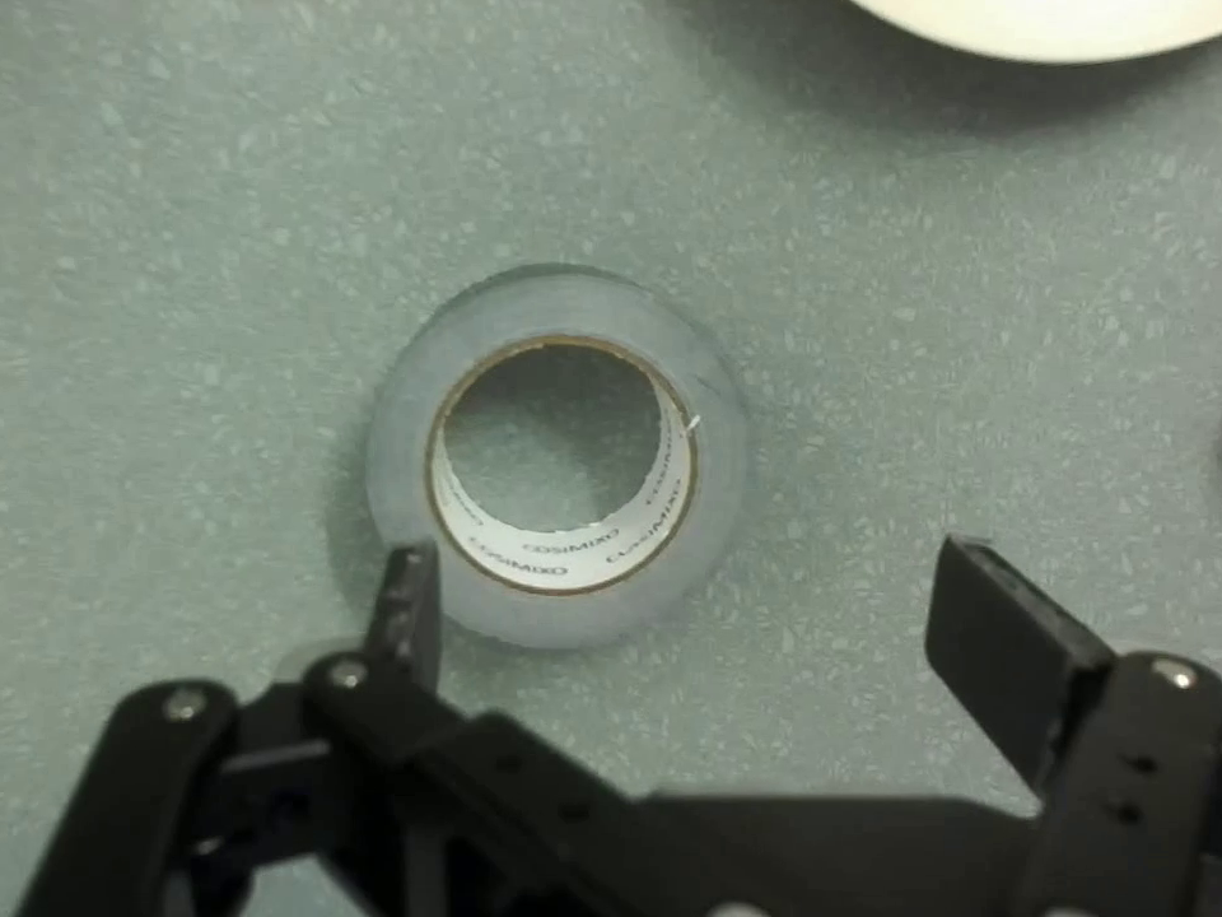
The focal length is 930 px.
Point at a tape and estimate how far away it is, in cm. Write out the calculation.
Position in the image: (550, 590)
Endpoints: (425, 324), (689, 589)
Span in the image = √((689 − 425)² + (589 − 324)²) = 374 px
True span ≈ 11.5 cm
Distance = focal length × true span / span in the image = 930 × 11.5 / 374 = 28.6 cm
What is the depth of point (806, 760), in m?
0.368
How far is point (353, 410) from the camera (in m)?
0.332
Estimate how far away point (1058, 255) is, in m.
0.315
